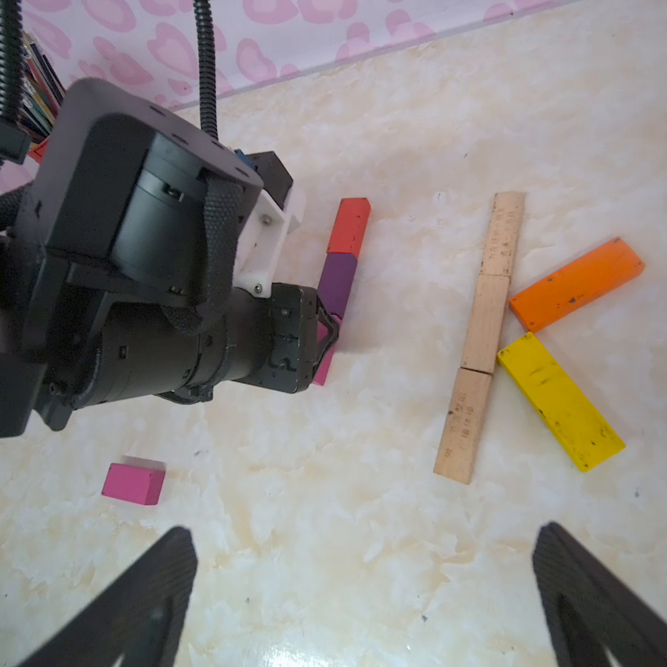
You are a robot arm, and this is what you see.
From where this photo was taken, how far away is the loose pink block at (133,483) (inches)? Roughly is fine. 14 inches.
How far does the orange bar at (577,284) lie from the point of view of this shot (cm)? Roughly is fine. 28 centimeters.
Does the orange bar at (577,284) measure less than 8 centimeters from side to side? Yes.
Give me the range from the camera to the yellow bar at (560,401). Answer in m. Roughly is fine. 0.26 meters.
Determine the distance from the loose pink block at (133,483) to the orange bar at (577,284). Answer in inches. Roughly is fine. 17 inches.
